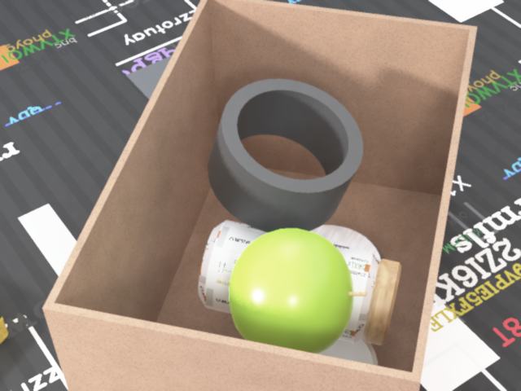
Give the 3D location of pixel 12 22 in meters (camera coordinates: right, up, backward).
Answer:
(-0.255, 0.178, -0.975)

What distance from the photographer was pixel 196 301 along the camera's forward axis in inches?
28.03

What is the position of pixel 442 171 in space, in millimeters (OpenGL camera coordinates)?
(147, 19, -763)

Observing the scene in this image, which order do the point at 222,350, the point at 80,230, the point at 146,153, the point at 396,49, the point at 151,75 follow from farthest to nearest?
the point at 151,75, the point at 80,230, the point at 396,49, the point at 146,153, the point at 222,350

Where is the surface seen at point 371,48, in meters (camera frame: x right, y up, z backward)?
(0.082, 0.108, -0.695)

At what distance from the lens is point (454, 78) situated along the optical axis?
0.695 m

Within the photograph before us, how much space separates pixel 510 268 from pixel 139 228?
294 mm

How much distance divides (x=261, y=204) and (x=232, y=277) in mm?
69

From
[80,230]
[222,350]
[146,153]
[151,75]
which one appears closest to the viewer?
[222,350]

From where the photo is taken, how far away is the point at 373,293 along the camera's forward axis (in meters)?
0.605

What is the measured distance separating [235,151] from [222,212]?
0.180 metres

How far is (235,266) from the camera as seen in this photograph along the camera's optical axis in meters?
0.559

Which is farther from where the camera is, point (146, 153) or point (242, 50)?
point (242, 50)

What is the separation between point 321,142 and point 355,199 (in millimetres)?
127

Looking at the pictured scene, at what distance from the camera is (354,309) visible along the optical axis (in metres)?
0.603

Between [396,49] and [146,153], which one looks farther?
[396,49]

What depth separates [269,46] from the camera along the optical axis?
71.7 cm

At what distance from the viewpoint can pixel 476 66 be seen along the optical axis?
0.904 m

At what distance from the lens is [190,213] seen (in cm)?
74.5

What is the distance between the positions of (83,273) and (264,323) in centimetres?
10.7

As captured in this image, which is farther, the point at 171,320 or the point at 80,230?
the point at 80,230

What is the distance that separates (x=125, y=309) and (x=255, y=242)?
11.8 cm

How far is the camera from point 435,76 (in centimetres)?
69.8
